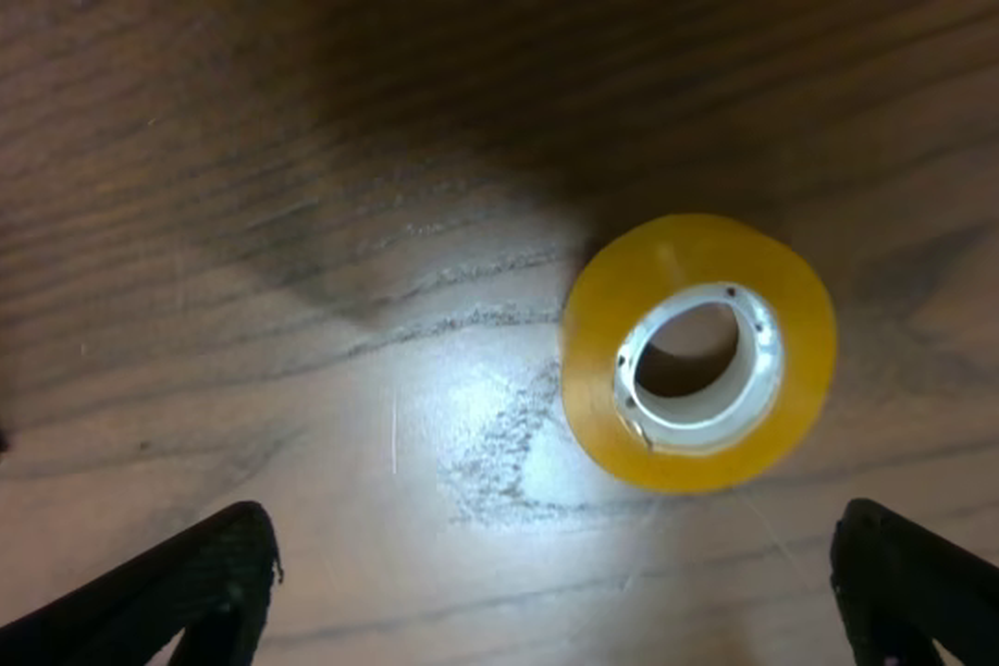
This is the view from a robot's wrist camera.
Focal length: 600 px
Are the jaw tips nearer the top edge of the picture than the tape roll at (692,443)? No
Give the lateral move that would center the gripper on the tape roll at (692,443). Right: 2.9 centimetres
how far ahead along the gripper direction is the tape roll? Roughly 3.1 centimetres
